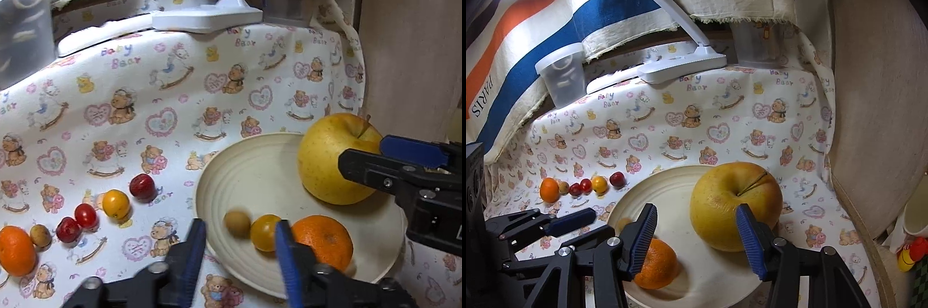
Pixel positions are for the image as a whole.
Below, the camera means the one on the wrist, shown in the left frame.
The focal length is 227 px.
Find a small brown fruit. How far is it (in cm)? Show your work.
Pixel: (238, 224)
Endpoints: (235, 236), (238, 209)
Apparent size = sqrt((238 - 235)^2 + (236 - 209)^2) = 27 px
True size: about 2.2 cm
Distance from the camera = focal length * true size / apparent size = 227 * 2.2 / 27 = 18.5 cm
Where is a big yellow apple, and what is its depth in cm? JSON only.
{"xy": [332, 161], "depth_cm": 17.2}
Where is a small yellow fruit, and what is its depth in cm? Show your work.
Pixel: (264, 232)
Endpoints: (259, 251), (267, 214)
Apparent size = sqrt((267 - 259)^2 + (251 - 214)^2) = 38 px
True size: about 2.9 cm
Distance from the camera = focal length * true size / apparent size = 227 * 2.9 / 38 = 17.3 cm
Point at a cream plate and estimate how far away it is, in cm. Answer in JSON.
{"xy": [214, 175], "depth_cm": 22.2}
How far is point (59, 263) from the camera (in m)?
0.148
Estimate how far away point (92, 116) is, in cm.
18.5
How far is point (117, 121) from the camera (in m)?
0.204
